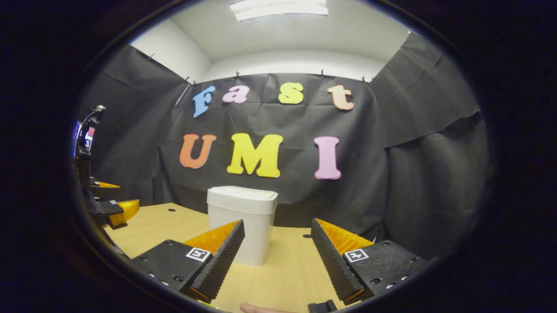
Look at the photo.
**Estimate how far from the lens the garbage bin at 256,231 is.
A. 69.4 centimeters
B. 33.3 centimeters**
B. 33.3 centimeters

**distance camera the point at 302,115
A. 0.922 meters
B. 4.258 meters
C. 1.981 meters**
A. 0.922 meters

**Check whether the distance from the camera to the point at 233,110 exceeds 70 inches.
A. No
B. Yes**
A. No

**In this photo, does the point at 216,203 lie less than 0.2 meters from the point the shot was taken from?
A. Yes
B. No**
B. No

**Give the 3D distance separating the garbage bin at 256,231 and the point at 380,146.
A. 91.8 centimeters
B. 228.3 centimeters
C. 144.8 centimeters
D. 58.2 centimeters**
A. 91.8 centimeters

